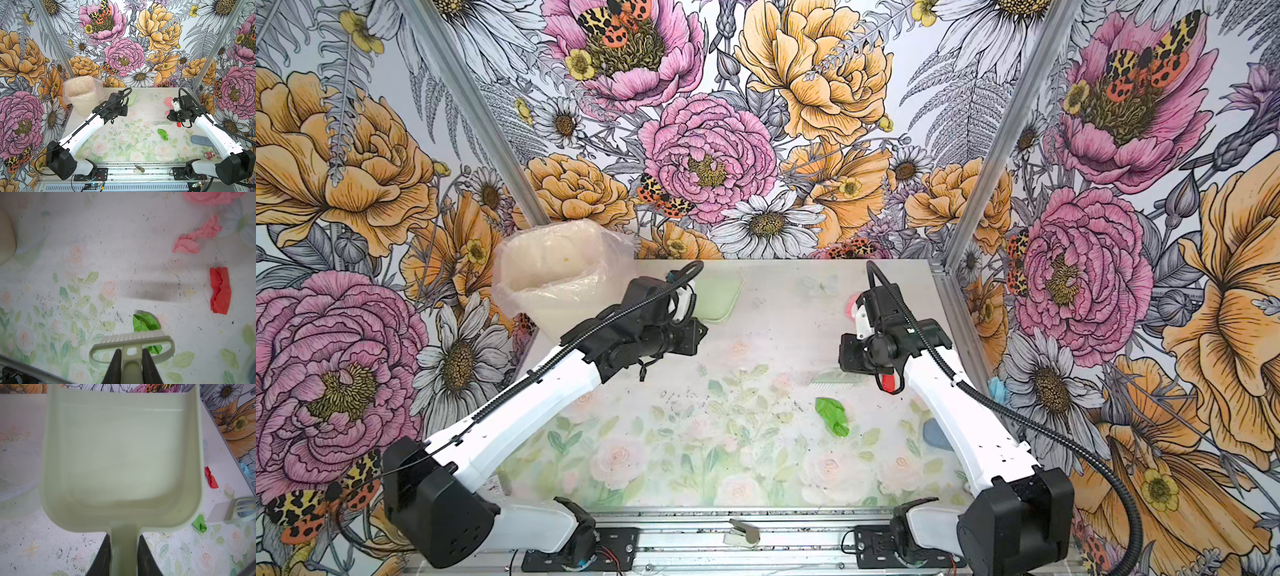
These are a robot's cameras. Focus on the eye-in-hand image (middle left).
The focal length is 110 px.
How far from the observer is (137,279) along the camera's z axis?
271 mm

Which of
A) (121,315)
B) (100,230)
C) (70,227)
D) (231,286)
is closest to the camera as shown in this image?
(231,286)

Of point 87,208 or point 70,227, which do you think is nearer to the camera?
point 87,208

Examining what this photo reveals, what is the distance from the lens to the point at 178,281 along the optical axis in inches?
9.40

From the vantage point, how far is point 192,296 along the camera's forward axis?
0.750 ft

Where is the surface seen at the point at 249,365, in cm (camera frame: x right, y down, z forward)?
(23.5, 13.9, 19.1)

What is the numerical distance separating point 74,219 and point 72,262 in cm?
11.9

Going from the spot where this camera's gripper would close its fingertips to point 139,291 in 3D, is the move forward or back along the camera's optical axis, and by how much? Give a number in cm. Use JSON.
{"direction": "forward", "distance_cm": 17.6}

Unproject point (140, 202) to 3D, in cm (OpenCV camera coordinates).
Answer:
(3.1, -19.5, 27.4)

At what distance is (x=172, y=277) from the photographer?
9.59 inches

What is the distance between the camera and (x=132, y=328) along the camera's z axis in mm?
272

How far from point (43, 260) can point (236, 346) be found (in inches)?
22.56

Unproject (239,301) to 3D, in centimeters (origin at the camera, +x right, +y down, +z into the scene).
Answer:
(21.8, 2.5, 20.0)

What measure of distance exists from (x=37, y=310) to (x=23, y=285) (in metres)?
0.112

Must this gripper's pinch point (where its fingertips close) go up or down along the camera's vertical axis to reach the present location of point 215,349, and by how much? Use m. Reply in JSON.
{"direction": "down", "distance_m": 0.065}

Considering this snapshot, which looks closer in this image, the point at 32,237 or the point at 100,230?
the point at 100,230

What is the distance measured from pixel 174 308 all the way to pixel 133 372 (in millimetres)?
202

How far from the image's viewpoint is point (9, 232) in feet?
1.400

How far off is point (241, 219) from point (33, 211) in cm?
59.4

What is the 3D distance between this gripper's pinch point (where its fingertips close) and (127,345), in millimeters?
11

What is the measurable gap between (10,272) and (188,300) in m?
0.637

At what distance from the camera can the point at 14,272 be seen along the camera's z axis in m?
0.438

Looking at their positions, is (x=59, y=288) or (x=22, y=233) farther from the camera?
(x=22, y=233)

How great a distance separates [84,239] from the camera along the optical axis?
328 mm

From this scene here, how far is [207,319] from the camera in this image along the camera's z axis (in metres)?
0.217

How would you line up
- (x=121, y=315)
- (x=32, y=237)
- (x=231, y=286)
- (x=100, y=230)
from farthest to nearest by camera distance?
(x=32, y=237)
(x=100, y=230)
(x=121, y=315)
(x=231, y=286)

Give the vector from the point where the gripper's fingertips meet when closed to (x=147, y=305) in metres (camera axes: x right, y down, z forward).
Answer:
(0.047, -0.014, 0.169)
